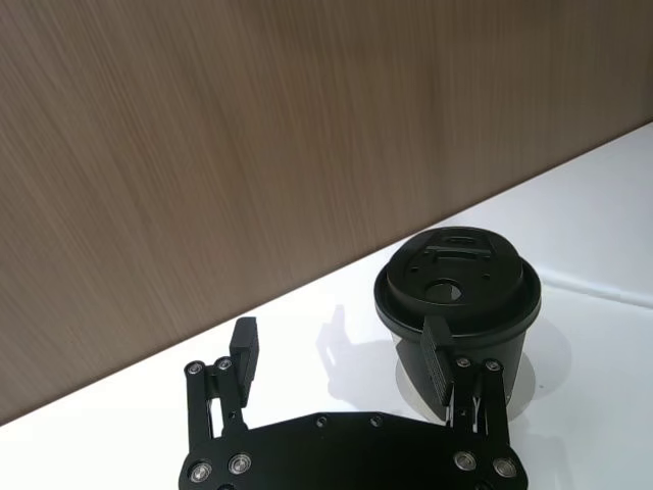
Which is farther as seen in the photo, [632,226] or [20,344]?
[632,226]

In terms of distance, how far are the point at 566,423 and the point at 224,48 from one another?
34.8cm

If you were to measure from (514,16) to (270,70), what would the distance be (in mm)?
277

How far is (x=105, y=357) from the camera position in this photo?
358 mm

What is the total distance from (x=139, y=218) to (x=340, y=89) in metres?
0.208

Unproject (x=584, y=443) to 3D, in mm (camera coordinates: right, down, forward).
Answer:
(147, 112, 226)

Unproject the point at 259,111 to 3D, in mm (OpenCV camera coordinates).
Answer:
(-56, -114, 339)

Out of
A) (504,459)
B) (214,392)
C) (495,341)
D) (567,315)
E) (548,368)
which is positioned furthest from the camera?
(567,315)

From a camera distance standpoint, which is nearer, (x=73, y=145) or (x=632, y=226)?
(x=73, y=145)

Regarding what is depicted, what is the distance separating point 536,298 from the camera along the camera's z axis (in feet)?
0.633

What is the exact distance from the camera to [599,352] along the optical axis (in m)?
0.276

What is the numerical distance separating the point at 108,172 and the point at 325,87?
19.3 centimetres

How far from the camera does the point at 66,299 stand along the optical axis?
32.5 cm

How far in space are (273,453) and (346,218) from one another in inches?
12.78

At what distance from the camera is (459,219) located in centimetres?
46.3

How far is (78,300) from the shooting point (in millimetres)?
329

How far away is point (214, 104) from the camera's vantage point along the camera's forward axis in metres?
0.320

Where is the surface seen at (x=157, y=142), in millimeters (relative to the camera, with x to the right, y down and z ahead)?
(-131, -81, 312)

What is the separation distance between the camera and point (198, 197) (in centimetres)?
34.3

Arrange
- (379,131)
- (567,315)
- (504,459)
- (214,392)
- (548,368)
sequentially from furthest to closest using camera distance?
1. (379,131)
2. (567,315)
3. (548,368)
4. (214,392)
5. (504,459)

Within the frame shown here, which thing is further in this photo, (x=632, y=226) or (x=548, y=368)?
(x=632, y=226)

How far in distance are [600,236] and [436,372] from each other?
13.23 inches

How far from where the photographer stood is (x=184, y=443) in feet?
0.945
